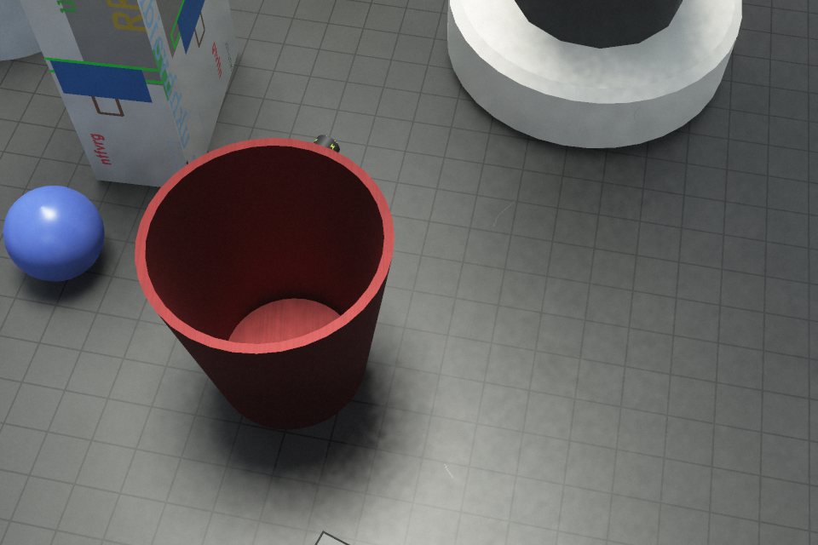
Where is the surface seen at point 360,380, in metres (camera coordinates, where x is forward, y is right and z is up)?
(0.357, -0.017, -0.037)

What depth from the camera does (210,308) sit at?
353 mm

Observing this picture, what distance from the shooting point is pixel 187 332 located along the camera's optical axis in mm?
287

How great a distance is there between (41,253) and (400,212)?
0.134 metres

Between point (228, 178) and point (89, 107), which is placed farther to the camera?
point (89, 107)

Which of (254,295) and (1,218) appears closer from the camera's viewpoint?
(254,295)

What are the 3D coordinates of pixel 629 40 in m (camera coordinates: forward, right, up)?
(0.402, 0.086, 0.090)

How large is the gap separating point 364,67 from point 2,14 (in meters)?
0.151

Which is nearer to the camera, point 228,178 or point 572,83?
point 228,178

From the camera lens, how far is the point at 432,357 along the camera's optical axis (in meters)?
0.371

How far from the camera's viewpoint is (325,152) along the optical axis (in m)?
0.321

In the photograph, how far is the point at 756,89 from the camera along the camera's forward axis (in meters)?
0.438

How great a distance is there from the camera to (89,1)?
328mm

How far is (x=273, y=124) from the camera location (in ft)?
1.408

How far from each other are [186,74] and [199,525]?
0.163 m

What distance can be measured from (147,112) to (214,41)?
0.183 ft

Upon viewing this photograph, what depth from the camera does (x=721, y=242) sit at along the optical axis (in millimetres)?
397
